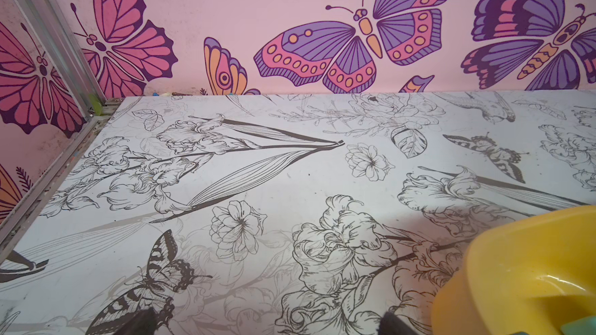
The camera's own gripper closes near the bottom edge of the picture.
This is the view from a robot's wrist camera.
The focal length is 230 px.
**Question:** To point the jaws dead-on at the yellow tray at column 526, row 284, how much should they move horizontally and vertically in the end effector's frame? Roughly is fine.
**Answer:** right: 20 cm; down: 5 cm

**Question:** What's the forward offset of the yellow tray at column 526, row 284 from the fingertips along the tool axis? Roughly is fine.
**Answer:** 7 cm

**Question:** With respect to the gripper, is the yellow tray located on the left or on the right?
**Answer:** right

